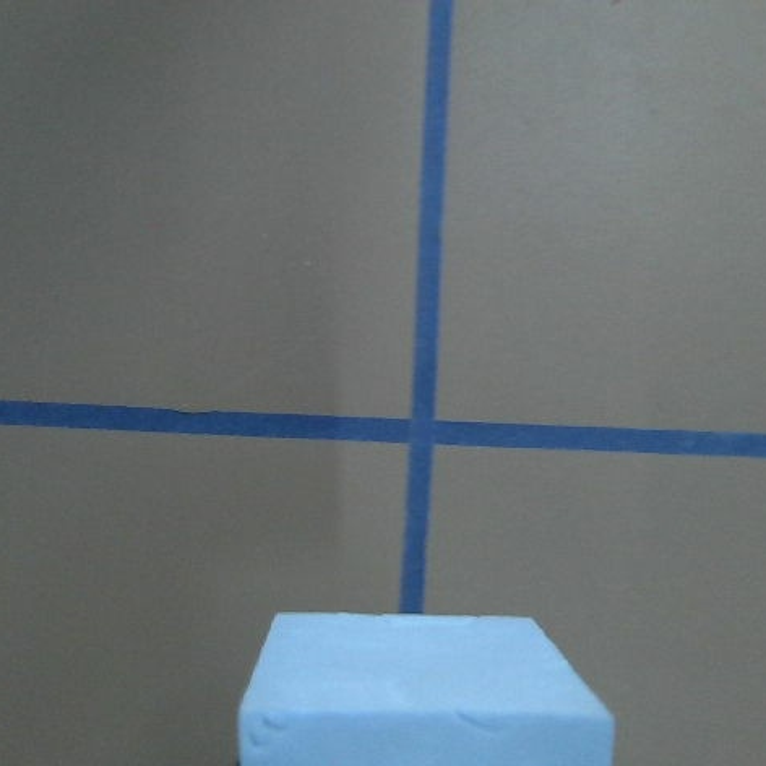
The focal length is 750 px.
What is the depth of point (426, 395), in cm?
30.6
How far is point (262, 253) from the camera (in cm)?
31.1
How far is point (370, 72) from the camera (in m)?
0.32
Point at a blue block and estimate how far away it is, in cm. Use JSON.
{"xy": [356, 697], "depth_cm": 12.2}
